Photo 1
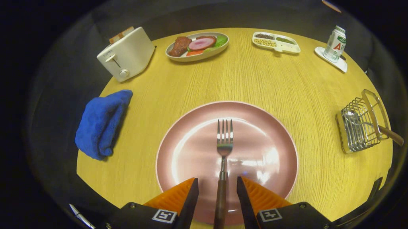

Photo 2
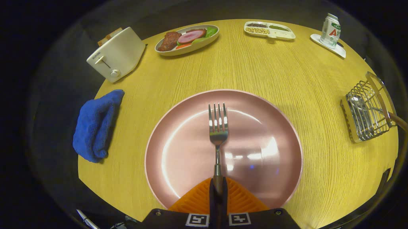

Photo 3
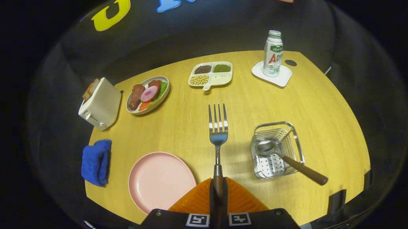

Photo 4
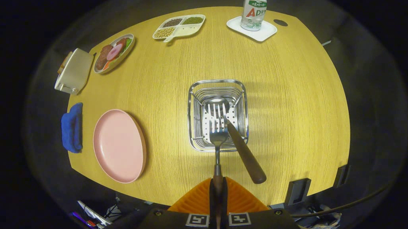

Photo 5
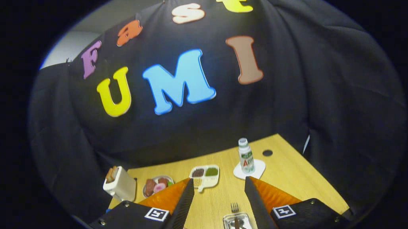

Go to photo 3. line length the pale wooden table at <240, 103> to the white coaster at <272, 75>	18.2 centimetres
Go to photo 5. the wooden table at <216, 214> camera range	33.2 centimetres
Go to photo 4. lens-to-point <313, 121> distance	23.2 centimetres
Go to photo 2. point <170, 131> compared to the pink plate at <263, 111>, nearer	the pink plate at <263, 111>
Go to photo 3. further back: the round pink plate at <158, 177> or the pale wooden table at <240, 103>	the pale wooden table
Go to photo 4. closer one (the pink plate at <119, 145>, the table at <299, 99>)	the table
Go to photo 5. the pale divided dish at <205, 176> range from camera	55.9 centimetres
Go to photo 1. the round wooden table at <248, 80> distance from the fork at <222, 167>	19.6 centimetres
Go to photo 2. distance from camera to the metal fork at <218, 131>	16.0 centimetres
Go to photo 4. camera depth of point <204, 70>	29.6 centimetres
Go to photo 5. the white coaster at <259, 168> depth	51.6 centimetres
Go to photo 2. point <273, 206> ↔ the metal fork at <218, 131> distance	12.7 centimetres
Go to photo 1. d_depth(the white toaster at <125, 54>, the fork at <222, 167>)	10.1 centimetres
